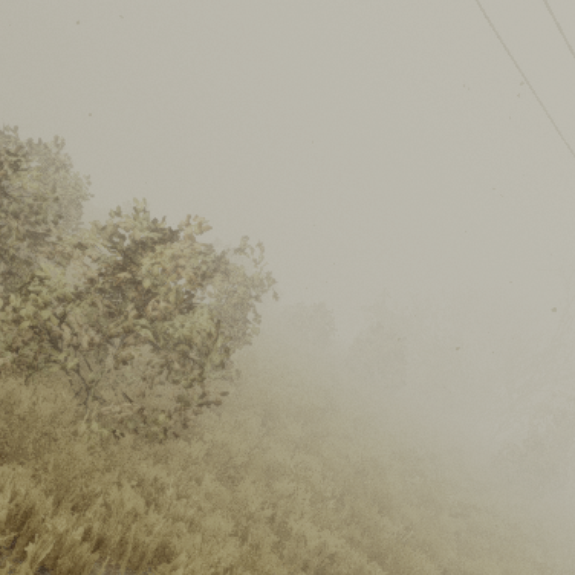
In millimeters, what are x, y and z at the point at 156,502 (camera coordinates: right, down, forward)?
(-1429, 2417, 5444)

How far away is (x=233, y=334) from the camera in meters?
10.1

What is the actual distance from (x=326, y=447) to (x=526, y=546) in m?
5.55

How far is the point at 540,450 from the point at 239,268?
57.1 ft

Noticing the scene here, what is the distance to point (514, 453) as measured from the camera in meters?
20.2

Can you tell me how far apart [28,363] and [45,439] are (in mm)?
1149

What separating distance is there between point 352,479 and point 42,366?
213 inches

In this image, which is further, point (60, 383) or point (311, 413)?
point (311, 413)

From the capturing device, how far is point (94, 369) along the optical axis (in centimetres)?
755

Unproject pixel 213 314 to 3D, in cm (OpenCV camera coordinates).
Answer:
(-93, 39, 649)

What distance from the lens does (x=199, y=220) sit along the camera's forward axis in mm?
7042

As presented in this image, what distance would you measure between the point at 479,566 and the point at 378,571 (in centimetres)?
297

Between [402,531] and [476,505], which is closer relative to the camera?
[402,531]

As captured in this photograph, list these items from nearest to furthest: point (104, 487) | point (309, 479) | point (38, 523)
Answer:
1. point (38, 523)
2. point (104, 487)
3. point (309, 479)

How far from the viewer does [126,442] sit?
5578mm

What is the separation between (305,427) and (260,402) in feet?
4.74

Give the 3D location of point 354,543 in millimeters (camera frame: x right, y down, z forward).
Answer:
(955, 3639, 6594)

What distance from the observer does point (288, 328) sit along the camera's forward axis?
1177 inches

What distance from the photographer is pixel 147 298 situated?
23.2 ft

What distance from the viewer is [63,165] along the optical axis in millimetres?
11083

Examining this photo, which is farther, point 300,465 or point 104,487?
point 300,465

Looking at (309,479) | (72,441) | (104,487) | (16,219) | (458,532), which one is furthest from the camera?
(458,532)
